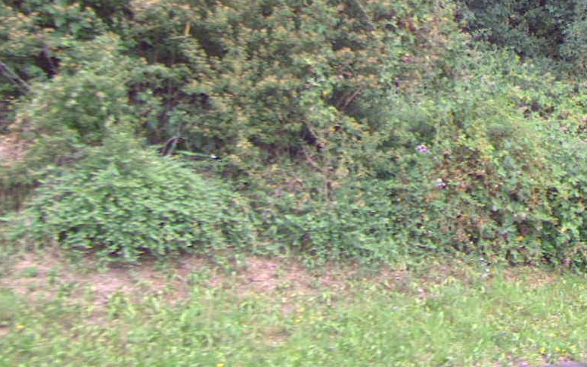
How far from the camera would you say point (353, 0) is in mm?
6488

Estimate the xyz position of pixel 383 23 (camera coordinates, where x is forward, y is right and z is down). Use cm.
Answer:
(658, 80, -137)

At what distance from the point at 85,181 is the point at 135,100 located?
872mm

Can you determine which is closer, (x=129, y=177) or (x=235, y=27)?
(x=129, y=177)

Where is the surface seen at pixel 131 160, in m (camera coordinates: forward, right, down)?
(5.67, -1.20, -0.17)

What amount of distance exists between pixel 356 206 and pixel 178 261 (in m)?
1.71

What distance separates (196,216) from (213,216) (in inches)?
7.4

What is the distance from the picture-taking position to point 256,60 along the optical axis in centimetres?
715

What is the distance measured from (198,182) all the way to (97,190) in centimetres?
79

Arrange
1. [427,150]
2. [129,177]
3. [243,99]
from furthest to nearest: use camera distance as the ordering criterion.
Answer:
[427,150] > [243,99] > [129,177]

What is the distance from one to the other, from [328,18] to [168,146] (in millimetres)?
1756

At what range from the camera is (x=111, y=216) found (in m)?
5.54

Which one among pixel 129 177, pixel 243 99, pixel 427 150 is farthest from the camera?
pixel 427 150

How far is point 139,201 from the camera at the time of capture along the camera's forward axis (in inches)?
221

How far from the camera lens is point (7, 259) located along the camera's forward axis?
5.09 m

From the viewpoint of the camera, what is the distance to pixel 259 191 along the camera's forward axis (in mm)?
6269

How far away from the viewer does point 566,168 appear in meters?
6.81

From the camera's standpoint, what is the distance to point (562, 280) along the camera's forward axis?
6536mm

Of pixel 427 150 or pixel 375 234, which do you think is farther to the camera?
pixel 427 150

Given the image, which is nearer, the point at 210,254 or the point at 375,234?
the point at 210,254

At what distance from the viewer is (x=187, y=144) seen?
6689 mm

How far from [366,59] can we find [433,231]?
1630mm

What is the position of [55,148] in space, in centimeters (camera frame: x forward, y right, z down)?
(575, -176, -26)
